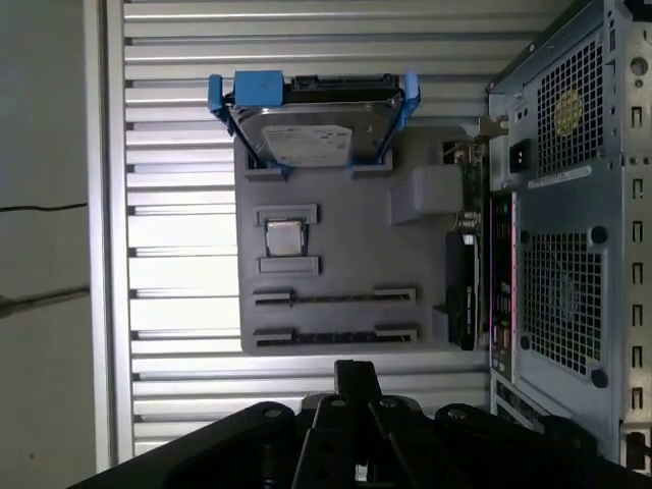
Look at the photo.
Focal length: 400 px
| sensor-to-dark card near (465, 294) distance (centimeters) | 30.2 |
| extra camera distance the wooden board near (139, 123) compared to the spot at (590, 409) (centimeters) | not found |
